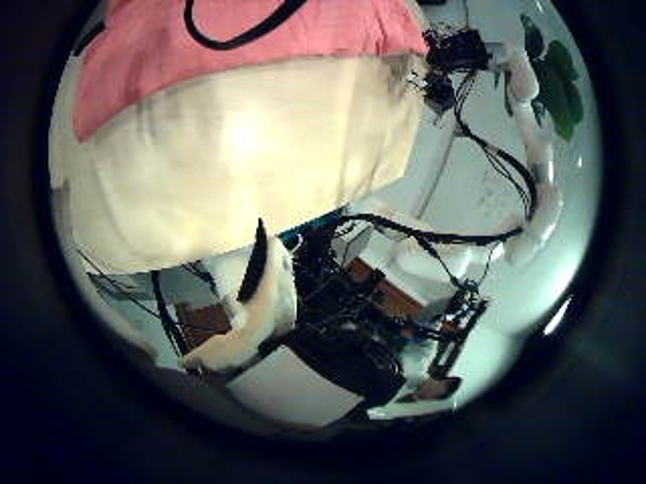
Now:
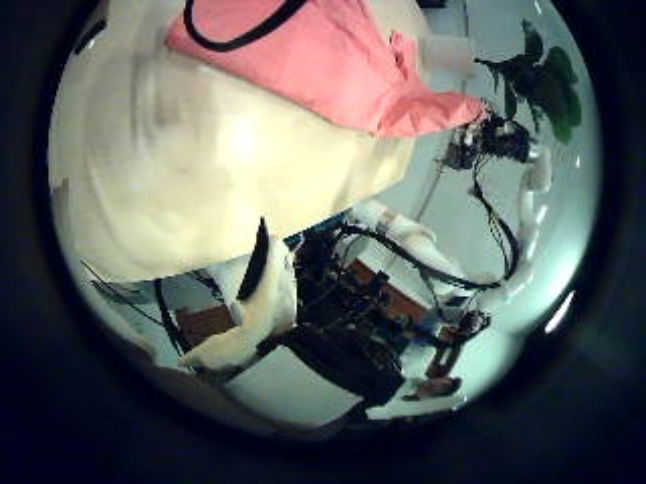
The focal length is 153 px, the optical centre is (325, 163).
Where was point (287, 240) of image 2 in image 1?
[285, 240]
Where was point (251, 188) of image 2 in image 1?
[249, 182]
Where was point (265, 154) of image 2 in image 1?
[263, 148]
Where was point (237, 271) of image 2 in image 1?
[234, 266]
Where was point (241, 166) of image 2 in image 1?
[239, 160]
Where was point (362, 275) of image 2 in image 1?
[358, 271]
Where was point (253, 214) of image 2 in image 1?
[251, 208]
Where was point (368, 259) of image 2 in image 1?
[368, 257]
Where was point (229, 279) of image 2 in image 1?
[227, 272]
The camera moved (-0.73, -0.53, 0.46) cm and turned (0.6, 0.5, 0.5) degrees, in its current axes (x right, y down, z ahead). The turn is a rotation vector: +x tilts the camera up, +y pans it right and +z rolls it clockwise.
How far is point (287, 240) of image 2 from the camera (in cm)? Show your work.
Match in image 1: (285, 240)
Lens distortion: too large to triangulate
Estimated depth ≈ 39.8 cm
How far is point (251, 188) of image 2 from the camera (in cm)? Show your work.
Match in image 1: (249, 182)
Lens distortion: small
Corrected for the turn = (249, 182) rotated by (-0.6, -0.5, -0.5) degrees = (247, 184)
Disparity in x = 247 - 251 = -4 px, too small to triangulate
Estimated depth ≈ 21.6 cm
